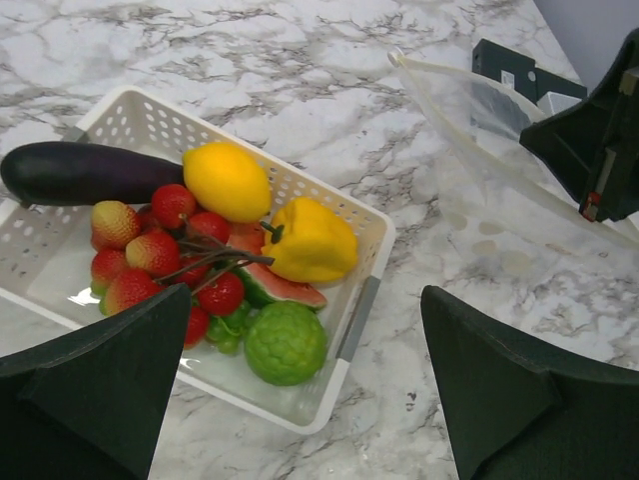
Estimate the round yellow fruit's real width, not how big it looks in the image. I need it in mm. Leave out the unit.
73

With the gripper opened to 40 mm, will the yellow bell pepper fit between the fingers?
No.

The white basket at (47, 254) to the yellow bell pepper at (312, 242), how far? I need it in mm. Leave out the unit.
246

